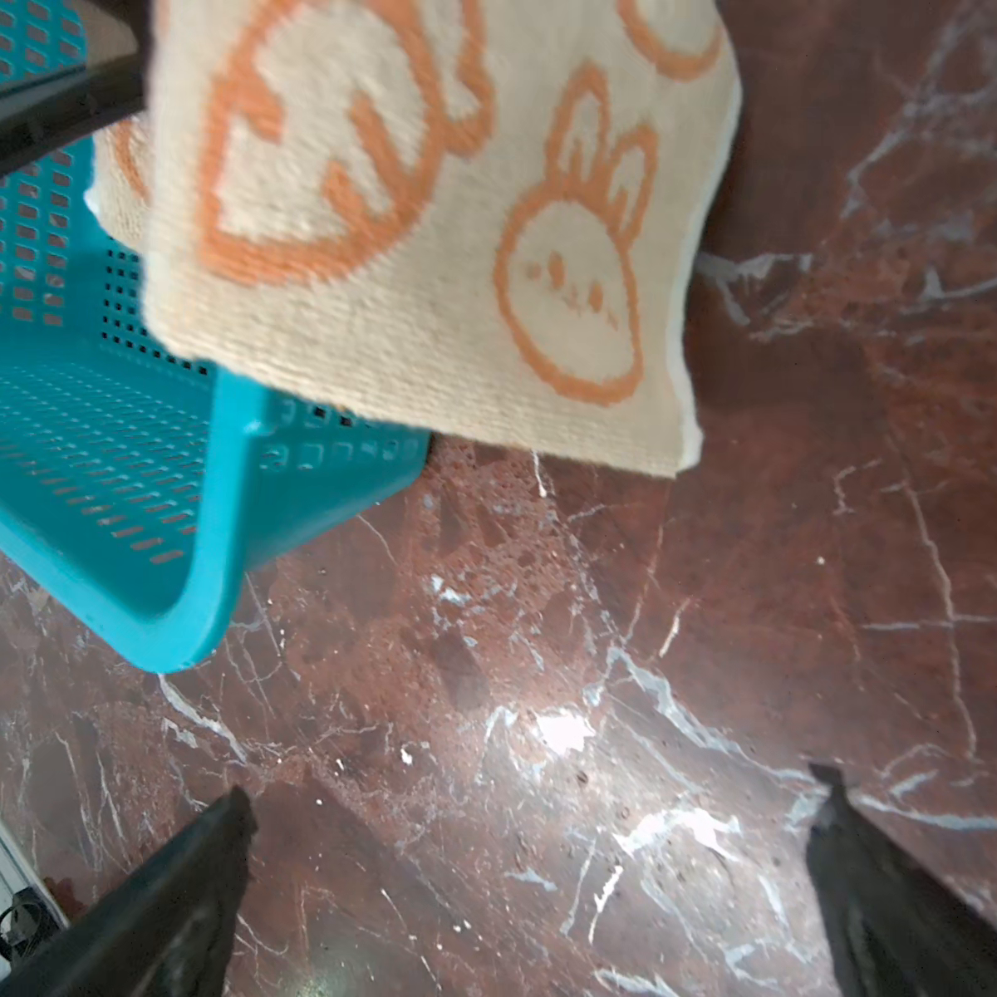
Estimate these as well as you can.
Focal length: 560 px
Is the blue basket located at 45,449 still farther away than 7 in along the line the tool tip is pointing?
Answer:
No.
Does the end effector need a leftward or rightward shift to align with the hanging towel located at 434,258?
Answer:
Left.
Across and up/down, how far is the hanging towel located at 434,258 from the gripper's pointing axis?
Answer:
1.3 cm to the left; 7.9 cm up.
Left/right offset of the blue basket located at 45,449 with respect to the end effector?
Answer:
16.7 cm to the left.
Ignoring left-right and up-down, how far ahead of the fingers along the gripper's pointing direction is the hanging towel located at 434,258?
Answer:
About 3.8 cm.
